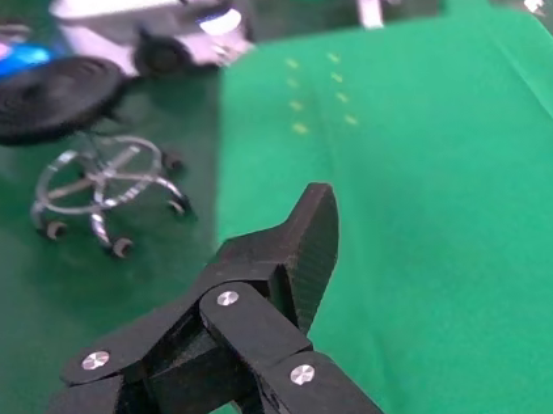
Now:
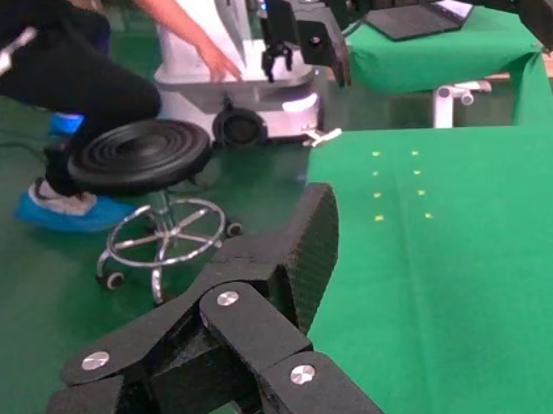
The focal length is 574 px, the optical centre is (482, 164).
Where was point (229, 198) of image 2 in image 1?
[164, 132]
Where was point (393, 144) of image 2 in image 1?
[311, 52]
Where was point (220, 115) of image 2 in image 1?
[138, 47]
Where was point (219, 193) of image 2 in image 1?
[151, 128]
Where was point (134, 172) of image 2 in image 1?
[44, 117]
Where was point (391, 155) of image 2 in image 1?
[309, 64]
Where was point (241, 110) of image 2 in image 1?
[160, 39]
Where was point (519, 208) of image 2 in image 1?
[446, 103]
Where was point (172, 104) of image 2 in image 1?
[77, 39]
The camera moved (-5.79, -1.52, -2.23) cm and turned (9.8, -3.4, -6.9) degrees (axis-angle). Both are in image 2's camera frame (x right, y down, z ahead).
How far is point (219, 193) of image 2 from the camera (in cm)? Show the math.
Match in image 1: (151, 128)
Lens distortion: small
Corrected for the turn = (151, 128) rotated by (-9.8, 3.4, 6.9) degrees = (196, 189)
Disparity in x = 196 − 219 = -23 px
Pixels from centre = 196 − 482 = -286 px
Depth = (focal length × move right − pixels from centre × move ahead) ÷ disparity = (574 × (-5.79) − (-286) × (-2.23)) ÷ (-23) = (-3323.46 − 637.78) ÷ (-23) = -3961.24 ÷ (-23) = 172.2 cm
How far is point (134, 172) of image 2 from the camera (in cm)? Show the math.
Match in image 1: (44, 117)
Lens distortion: too large to triangulate
Depth by eye ≈ 116.6 cm
